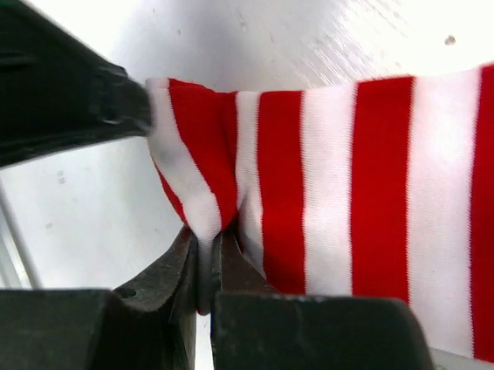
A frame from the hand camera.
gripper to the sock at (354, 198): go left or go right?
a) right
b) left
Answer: a)
